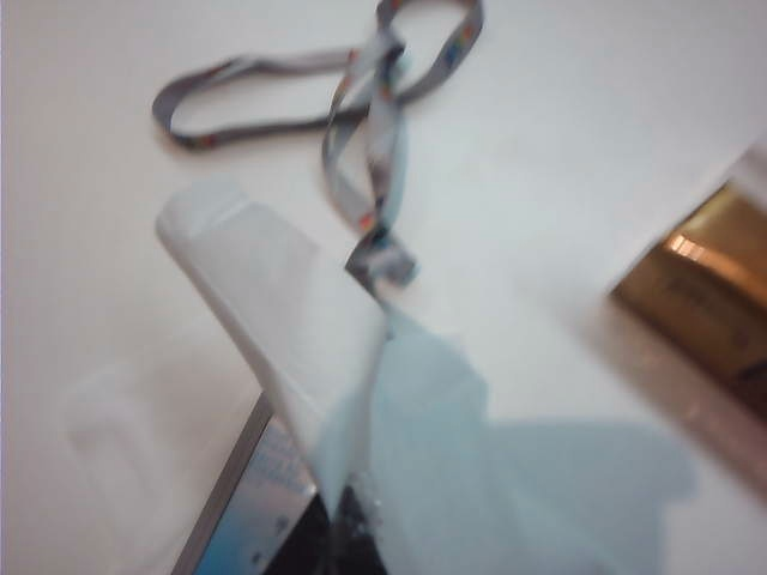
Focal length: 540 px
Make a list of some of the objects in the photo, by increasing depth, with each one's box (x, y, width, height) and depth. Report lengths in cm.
1. gold box: [615, 181, 152, 241]; 18.6 cm
2. grey lanyard: [152, 0, 331, 292]; 27.7 cm

